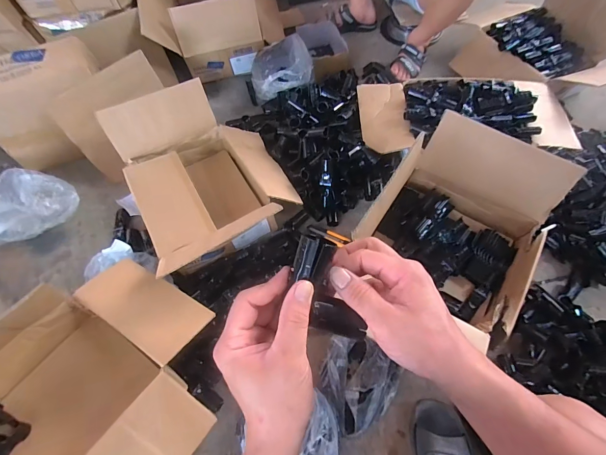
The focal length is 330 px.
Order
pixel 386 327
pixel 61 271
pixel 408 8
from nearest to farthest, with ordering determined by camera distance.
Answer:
pixel 386 327, pixel 61 271, pixel 408 8

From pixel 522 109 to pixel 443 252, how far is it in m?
0.499

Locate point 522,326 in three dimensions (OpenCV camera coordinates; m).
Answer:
(0.488, 0.220, 0.740)

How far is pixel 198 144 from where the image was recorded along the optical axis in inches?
37.26

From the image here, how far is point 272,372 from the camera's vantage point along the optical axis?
0.848ft

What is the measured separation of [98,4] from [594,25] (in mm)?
1595

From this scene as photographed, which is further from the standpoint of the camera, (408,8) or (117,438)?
(408,8)

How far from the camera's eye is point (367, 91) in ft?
3.339

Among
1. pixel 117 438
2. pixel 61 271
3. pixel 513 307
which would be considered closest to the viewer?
pixel 117 438

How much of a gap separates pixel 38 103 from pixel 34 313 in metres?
0.583

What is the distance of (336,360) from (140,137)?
73.5 cm

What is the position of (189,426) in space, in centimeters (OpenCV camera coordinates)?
(-19.8, 34.7, 57.9)

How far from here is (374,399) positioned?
2.245ft

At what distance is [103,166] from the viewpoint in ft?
3.198

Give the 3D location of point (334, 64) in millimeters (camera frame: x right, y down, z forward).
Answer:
(108, -558, 1138)

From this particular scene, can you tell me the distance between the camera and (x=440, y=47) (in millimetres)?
1315

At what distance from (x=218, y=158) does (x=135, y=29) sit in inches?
21.10

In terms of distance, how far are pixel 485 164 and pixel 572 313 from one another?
0.384 meters

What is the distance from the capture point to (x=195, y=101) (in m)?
0.885

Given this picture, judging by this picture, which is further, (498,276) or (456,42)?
(456,42)

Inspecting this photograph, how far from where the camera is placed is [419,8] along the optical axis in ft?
4.049

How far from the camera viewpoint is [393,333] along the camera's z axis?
26.4 centimetres

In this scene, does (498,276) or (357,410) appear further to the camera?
(498,276)
